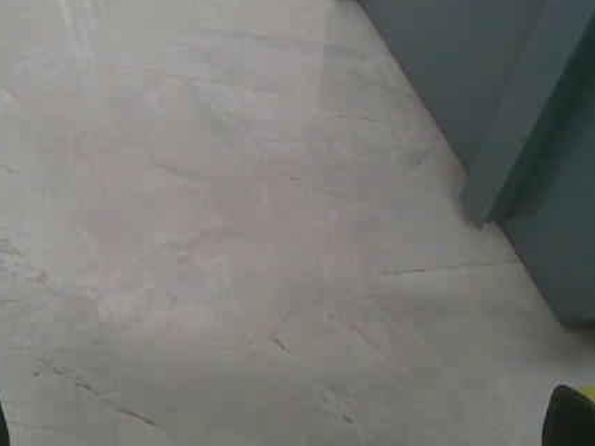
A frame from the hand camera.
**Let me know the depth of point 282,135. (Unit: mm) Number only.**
209

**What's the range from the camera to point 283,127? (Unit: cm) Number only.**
21.1

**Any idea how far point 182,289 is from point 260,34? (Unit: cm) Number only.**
13.2

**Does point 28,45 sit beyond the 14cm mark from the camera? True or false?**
True

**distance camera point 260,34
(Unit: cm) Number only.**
24.6

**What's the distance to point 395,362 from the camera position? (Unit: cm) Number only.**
15.8

